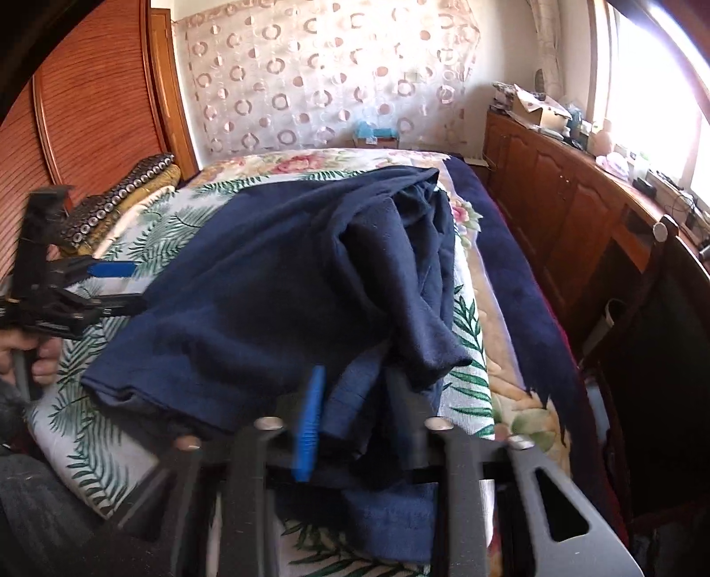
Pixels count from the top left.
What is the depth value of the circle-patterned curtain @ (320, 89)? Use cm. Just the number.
154.6
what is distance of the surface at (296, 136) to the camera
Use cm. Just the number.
182.6
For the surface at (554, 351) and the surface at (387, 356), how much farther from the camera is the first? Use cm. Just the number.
34.2
